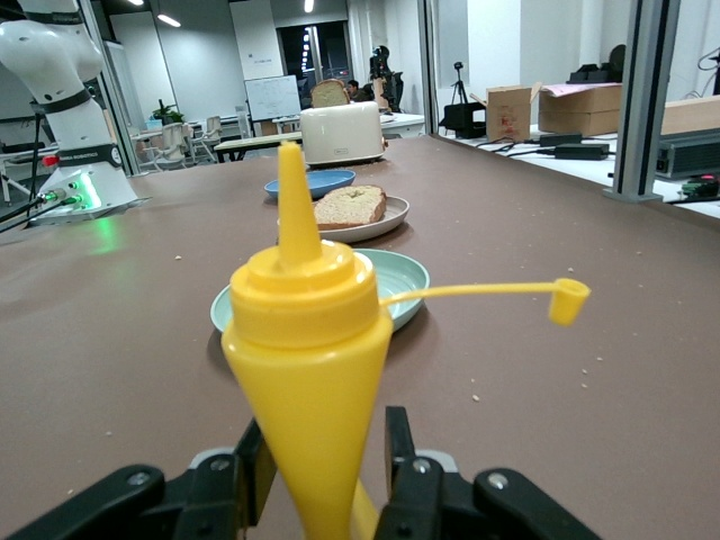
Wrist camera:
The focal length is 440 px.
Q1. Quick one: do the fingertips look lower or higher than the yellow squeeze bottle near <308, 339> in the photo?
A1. In the photo, the fingertips appear lower than the yellow squeeze bottle near <308, 339>.

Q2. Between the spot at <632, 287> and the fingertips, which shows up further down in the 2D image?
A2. In the 2D image, the fingertips appear further down.

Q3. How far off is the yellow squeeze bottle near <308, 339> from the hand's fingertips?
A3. It measures 0.080 m.

